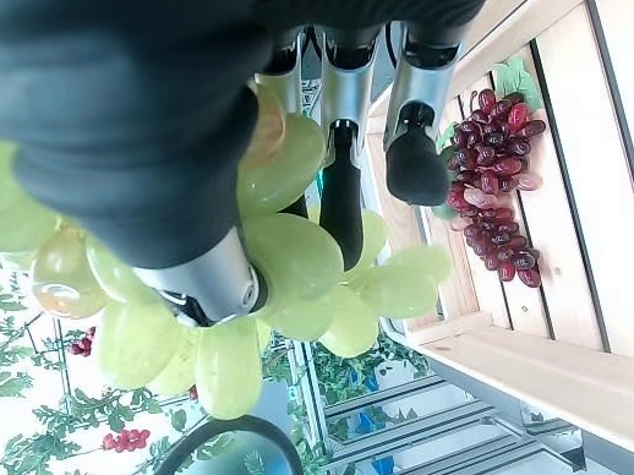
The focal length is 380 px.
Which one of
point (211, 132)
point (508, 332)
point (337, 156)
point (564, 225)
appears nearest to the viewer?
point (211, 132)

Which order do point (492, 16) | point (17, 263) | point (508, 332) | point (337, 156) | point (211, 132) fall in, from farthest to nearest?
point (508, 332)
point (492, 16)
point (337, 156)
point (17, 263)
point (211, 132)

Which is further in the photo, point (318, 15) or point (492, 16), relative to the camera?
point (492, 16)

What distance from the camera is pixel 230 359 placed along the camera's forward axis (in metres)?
0.121

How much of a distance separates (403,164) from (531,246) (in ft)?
1.438

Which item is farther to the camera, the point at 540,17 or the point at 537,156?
the point at 537,156

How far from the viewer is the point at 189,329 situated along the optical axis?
0.394ft

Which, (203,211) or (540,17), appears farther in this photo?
(540,17)

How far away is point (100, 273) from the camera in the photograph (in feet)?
0.339

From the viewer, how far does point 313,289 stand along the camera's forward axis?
0.373 feet

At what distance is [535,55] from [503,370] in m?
0.343

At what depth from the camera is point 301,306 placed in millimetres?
116

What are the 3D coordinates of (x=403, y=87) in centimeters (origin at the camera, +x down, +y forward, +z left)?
(-5.2, 13.6, -2.9)

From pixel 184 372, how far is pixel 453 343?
0.505 metres

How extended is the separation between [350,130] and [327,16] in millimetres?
80

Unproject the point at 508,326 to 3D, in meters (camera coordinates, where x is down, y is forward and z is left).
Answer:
(0.127, 0.578, -0.273)

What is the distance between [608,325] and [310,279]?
439mm

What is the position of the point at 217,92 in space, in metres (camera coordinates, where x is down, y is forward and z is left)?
(-0.021, 0.055, 0.015)

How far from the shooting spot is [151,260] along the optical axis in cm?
7.1

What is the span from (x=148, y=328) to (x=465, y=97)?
1.891ft

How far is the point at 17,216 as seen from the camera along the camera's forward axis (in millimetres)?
94

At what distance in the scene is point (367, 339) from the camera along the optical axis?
6.10 inches

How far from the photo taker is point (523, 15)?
1.248ft
